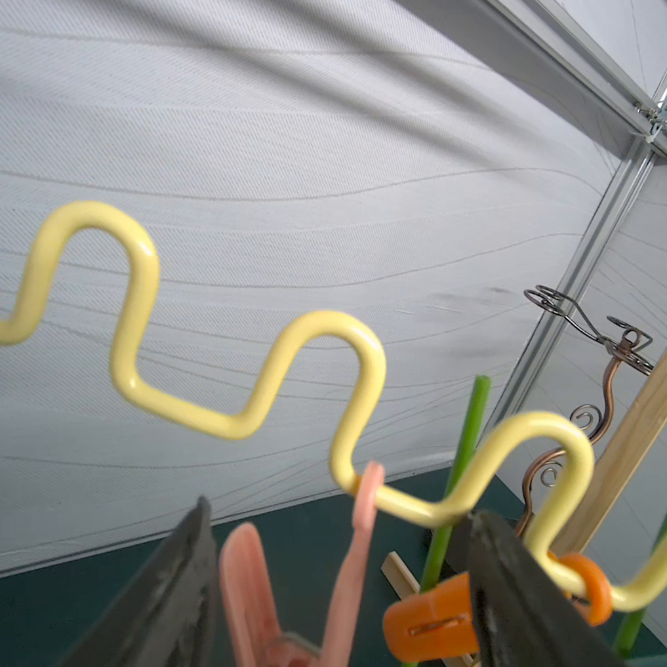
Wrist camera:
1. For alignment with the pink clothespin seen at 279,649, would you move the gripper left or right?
left
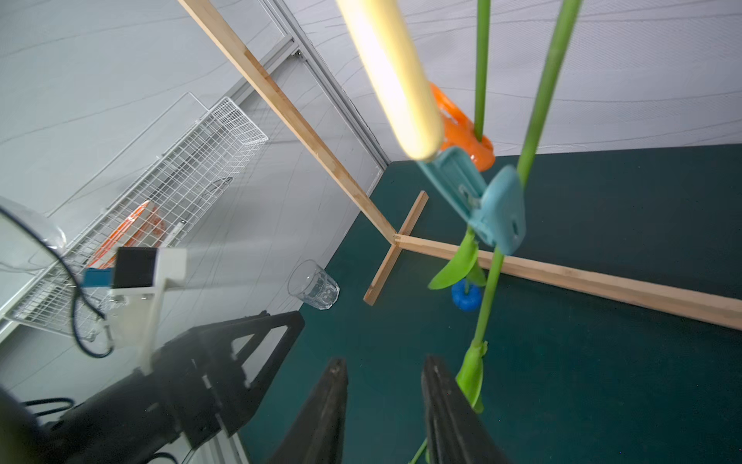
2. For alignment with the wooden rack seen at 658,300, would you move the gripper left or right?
right
